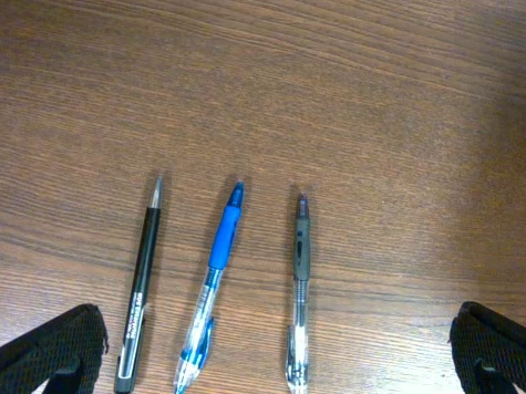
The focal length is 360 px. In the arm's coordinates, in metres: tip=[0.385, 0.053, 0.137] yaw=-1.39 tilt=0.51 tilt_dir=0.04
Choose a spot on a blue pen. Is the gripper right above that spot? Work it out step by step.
Blue pen: at (196, 348)
Going straight down, the gripper lands at: (265, 256)
Offset right in the picture ≈ -0.044 m
Offset up in the picture ≈ -0.056 m
Picture right, in the arm's axes = (cos(yaw), sin(yaw)) = (cos(-1.39), sin(-1.39)) = (0.180, -0.984)
Picture up, in the arm's axes = (-sin(yaw), cos(yaw)) = (0.984, 0.180)
Move = offset right × picture right + offset up × picture up = -0.044 × (0.180, -0.984) + (-0.056) × (0.984, 0.180) = (-0.063, 0.033) m
New position = tip + move = (0.385, 0.053) + (-0.063, 0.033) = (0.322, 0.086) m
Length of the move = √((-0.063)² + 0.033²) = 0.071 m
Lined up (within 0.02 m)? 0.071 ≥ 0.02, so no
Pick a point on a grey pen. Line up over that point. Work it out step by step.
Grey pen: at (297, 359)
Going straight down, the gripper lands at: (265, 256)
Offset right in the picture ≈ 0.021 m
Offset up in the picture ≈ -0.066 m
Picture right, in the arm's axes = (cos(yaw), sin(yaw)) = (cos(-1.39), sin(-1.39)) = (0.180, -0.984)
Picture up, in the arm's axes = (-sin(yaw), cos(yaw)) = (0.984, 0.180)
Move = offset right × picture right + offset up × picture up = 0.021 × (0.180, -0.984) + (-0.066) × (0.984, 0.180) = (-0.061, -0.033) m
New position = tip + move = (0.385, 0.053) + (-0.061, -0.033) = (0.324, 0.020) m
Length of the move = √((-0.061)² + (-0.033)²) = 0.069 m
Lined up before moving (within 0.02 m)? 0.069 ≥ 0.02, so no
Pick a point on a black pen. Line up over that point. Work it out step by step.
Black pen: at (126, 366)
Going straight down, the gripper lands at: (265, 256)
Offset right in the picture ≈ -0.086 m
Offset up in the picture ≈ -0.067 m
Picture right, in the arm's axes = (cos(yaw), sin(yaw)) = (cos(-1.39), sin(-1.39)) = (0.180, -0.984)
Picture up, in the arm's axes = (-sin(yaw), cos(yaw)) = (0.984, 0.180)
Move = offset right × picture right + offset up × picture up = -0.086 × (0.180, -0.984) + (-0.067) × (0.984, 0.180) = (-0.081, 0.073) m
New position = tip + move = (0.385, 0.053) + (-0.081, 0.073) = (0.304, 0.126) m
Length of the move = √((-0.081)² + 0.073²) = 0.109 m
Lined up before moving (within 0.02 m)? 0.109 ≥ 0.02, so no
